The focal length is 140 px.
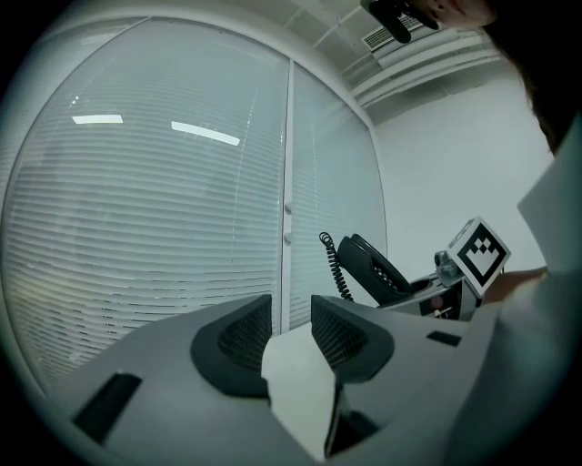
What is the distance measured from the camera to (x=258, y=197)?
1.404 ft

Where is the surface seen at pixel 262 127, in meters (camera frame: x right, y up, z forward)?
(-0.114, 0.401, 0.448)

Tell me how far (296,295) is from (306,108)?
0.95 meters

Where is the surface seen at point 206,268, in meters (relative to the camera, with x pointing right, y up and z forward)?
(-0.224, -0.098, 0.322)

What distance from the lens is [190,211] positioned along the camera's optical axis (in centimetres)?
30.5

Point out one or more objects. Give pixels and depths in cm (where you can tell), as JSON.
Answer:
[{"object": "table", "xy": [299, 387]}, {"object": "handset", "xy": [373, 265], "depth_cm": 18.5}]

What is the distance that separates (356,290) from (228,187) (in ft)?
2.72

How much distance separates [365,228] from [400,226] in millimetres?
531

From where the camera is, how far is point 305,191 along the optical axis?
548mm

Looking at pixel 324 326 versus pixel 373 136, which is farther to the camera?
pixel 373 136

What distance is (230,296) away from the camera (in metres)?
0.35

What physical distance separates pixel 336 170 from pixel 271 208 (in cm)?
49.0

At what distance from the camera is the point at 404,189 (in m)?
1.05

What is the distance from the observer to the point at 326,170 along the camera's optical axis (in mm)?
654

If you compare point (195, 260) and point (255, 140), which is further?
point (255, 140)

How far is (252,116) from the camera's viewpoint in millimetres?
423

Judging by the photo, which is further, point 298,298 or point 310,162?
point 310,162

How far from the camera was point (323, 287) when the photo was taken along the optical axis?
1.850 feet
